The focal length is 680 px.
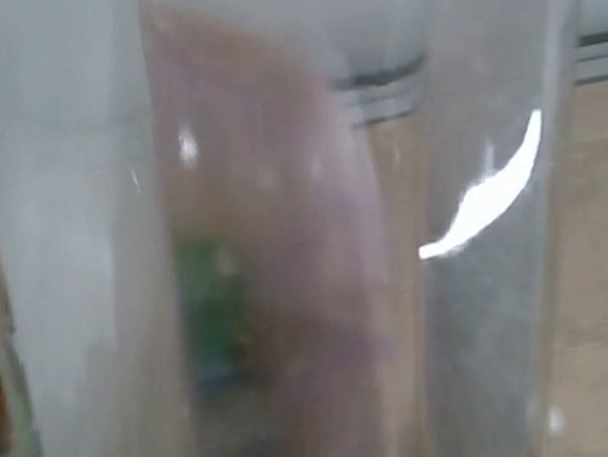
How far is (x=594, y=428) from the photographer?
501 mm

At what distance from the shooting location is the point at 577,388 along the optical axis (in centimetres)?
51.5

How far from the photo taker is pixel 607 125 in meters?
0.641

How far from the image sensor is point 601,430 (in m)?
0.500
